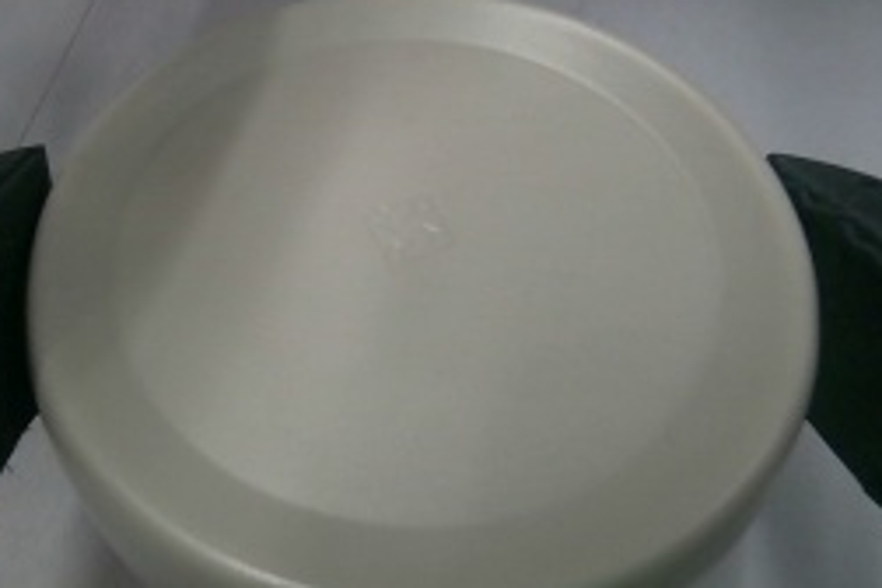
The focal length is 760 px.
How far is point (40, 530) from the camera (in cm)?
10.8
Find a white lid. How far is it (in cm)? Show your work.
Location: (418, 313)
Endpoints: (33, 332), (813, 332)
Span in pixels = 813 - 33 = 780 px
Actual span ≈ 7.5 cm
Depth = focal length × actual span / span in pixels = 760 × 7.5 / 780 = 7.3 cm
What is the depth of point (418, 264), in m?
0.078
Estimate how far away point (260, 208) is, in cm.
8.1
